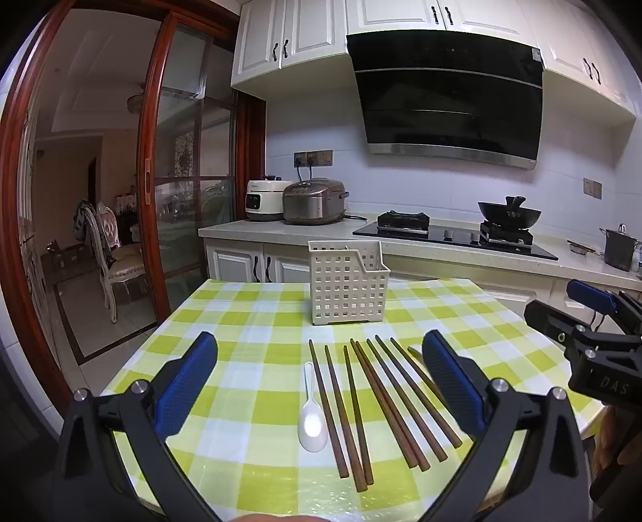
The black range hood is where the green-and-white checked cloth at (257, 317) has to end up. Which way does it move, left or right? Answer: Right
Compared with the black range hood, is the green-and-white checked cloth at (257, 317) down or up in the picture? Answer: Down
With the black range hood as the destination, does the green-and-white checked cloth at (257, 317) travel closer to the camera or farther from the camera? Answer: Farther
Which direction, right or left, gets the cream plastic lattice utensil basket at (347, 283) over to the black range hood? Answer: Right
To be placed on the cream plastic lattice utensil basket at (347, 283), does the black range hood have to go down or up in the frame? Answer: Down
